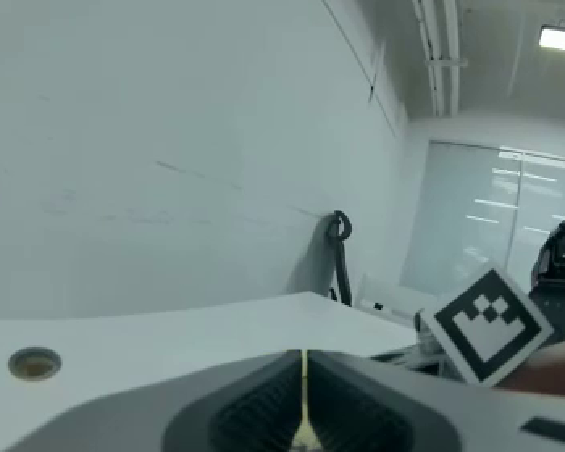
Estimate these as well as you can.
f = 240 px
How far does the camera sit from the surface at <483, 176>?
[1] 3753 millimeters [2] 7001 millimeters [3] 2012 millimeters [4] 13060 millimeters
3
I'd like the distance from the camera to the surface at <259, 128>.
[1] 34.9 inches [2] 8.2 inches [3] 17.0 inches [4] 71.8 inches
1
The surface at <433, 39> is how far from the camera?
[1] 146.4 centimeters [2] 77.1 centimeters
1
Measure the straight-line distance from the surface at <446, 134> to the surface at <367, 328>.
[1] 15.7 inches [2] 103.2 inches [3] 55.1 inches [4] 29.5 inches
2
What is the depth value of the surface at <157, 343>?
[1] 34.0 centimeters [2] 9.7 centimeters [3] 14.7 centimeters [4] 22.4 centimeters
1
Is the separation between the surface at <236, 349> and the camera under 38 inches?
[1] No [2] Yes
2
